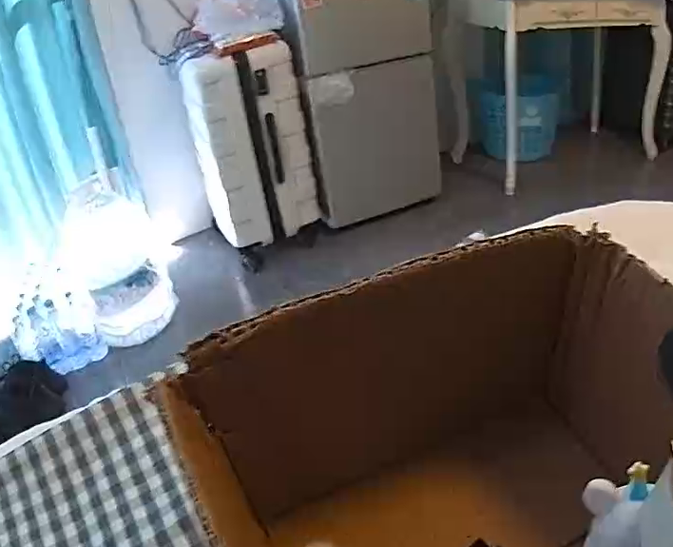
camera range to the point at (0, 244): 1.78m.
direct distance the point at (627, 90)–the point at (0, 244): 2.33m.
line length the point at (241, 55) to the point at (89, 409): 1.19m.
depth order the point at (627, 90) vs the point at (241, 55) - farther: The point at (627, 90).
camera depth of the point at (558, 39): 2.07m.
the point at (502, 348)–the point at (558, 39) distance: 2.13m.
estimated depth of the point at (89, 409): 0.43m.
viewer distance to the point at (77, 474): 0.39m.
